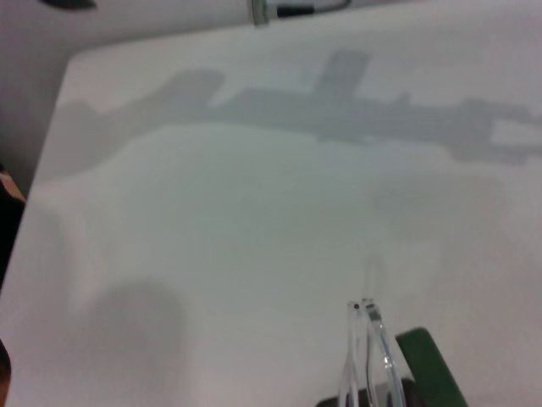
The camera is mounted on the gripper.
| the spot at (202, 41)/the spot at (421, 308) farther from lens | the spot at (202, 41) |
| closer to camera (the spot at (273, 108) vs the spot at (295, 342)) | the spot at (295, 342) |
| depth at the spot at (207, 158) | 49.5 cm |
